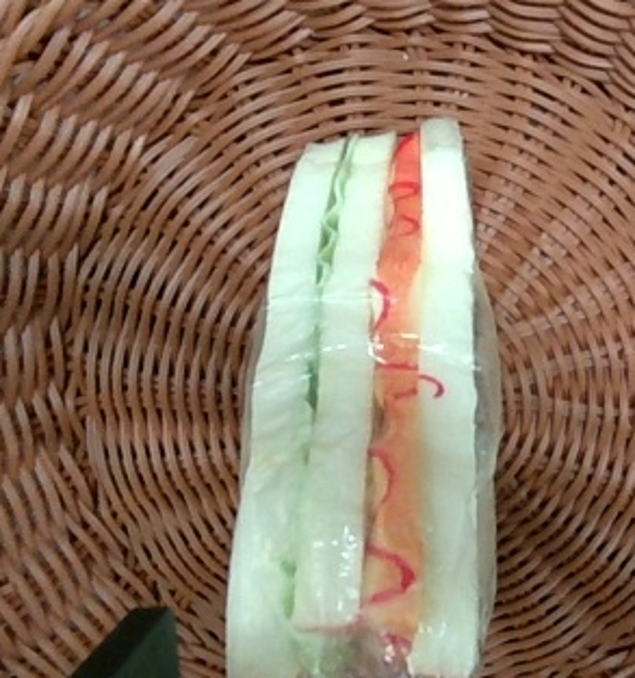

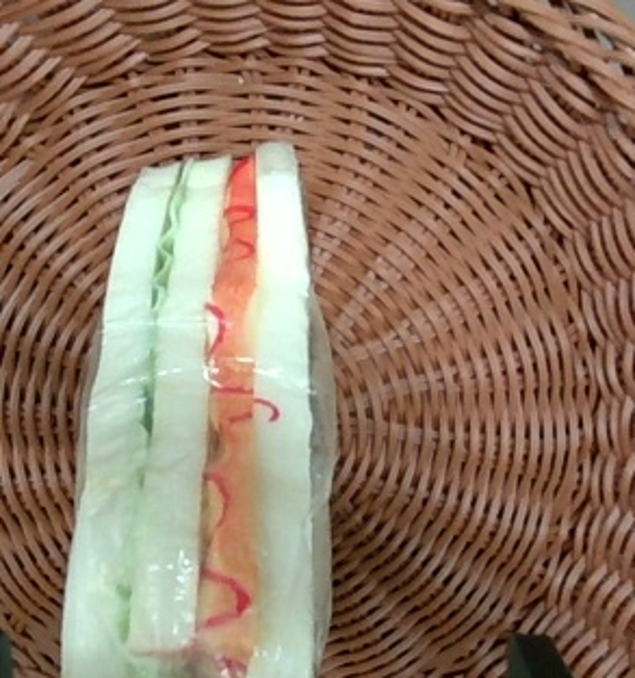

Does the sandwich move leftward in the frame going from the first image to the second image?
yes
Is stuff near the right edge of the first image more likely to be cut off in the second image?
no
